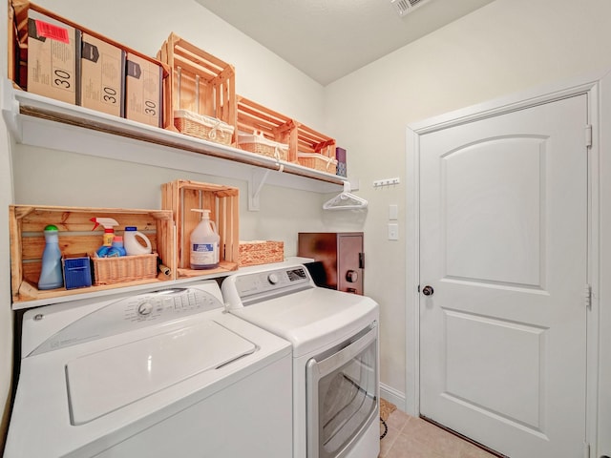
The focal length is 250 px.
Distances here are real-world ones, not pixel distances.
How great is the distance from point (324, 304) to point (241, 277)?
487mm

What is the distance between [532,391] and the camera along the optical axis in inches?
56.3

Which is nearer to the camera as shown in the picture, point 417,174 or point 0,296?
point 0,296

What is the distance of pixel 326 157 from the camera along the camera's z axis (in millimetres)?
1934

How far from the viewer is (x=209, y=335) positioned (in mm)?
1021

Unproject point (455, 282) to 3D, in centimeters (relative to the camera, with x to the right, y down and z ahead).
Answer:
(102, 37, 169)

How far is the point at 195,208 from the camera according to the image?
1.46m

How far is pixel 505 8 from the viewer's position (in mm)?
1487

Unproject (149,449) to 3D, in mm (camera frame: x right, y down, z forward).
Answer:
(-384, 544, 610)

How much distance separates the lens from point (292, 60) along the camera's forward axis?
82.1 inches

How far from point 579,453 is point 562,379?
0.37m

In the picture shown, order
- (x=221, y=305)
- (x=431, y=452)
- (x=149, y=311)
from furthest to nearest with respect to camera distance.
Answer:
1. (x=431, y=452)
2. (x=221, y=305)
3. (x=149, y=311)

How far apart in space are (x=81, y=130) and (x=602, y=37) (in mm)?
2546

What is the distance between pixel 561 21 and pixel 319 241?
73.0 inches

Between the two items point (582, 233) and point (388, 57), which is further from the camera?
point (388, 57)

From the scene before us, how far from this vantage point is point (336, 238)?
5.86 ft

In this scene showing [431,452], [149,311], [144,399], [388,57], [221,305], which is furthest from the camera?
[388,57]

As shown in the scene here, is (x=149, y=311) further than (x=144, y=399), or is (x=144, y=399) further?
(x=149, y=311)

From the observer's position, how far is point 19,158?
1007mm

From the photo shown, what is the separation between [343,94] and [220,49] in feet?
3.69

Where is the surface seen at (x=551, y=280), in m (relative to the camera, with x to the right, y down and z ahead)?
(1.37, 0.28, 1.38)

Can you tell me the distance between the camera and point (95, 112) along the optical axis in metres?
0.92

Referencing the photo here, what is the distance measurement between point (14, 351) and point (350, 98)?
2562 mm
